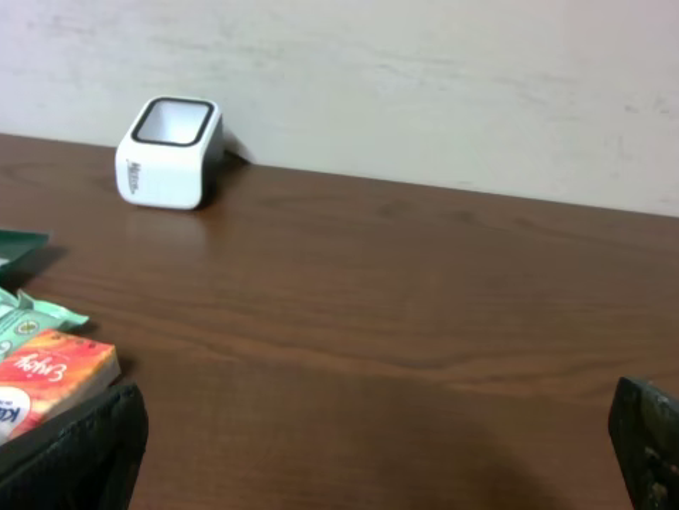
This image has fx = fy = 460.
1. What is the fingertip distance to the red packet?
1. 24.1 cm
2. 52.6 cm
1.
